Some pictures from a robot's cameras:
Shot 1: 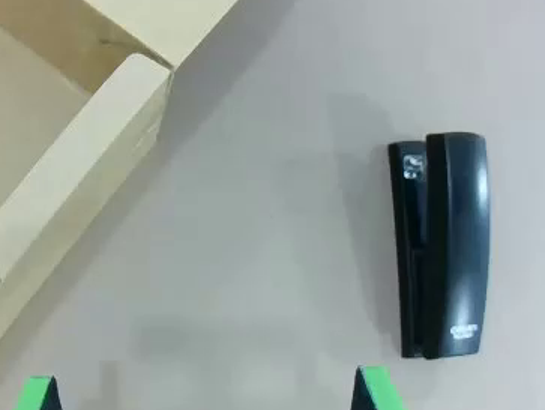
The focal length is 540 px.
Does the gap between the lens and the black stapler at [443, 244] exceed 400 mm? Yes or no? no
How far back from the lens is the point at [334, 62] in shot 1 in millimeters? 307 mm
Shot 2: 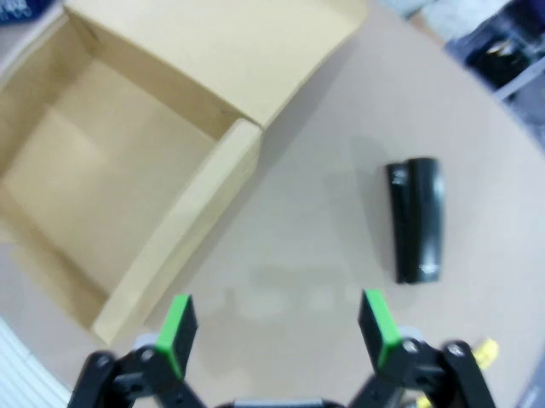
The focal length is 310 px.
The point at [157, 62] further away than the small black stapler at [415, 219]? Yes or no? no
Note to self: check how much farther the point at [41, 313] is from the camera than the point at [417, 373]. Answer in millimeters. 150 mm
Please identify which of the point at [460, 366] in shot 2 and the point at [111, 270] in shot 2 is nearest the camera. the point at [460, 366] in shot 2
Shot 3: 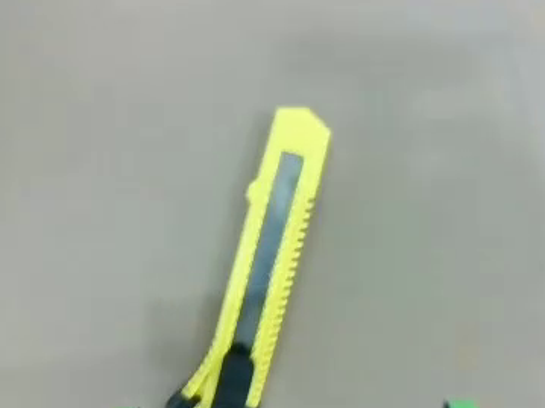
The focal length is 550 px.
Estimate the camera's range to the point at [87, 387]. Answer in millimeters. 217 mm
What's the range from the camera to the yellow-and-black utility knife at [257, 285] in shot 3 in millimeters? 216 mm
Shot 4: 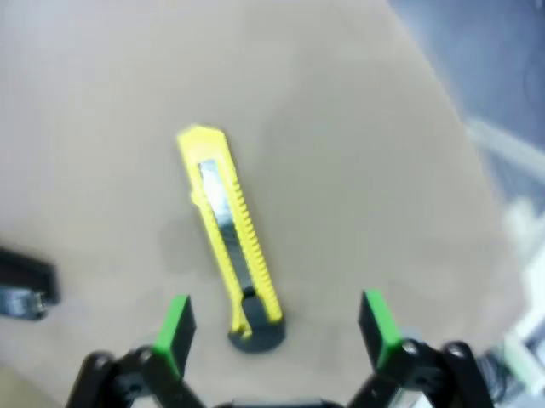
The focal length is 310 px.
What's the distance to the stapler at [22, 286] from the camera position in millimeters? 146 mm
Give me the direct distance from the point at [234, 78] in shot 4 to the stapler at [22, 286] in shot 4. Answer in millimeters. 181 mm
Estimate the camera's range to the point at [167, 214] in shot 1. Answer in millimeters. 263 mm
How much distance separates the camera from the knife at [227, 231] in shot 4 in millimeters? 166 mm
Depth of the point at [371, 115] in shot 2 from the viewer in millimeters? 304 mm
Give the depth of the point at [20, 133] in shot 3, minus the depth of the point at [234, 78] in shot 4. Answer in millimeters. 63 mm
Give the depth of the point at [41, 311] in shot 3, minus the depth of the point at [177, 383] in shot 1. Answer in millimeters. -36 mm
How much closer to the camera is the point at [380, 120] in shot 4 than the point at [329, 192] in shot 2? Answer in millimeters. 131 mm
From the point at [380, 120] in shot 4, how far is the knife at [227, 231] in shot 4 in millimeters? 102 mm
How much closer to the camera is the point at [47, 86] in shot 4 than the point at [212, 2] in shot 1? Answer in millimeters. 66 mm
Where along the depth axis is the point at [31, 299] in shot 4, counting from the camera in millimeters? 148 mm
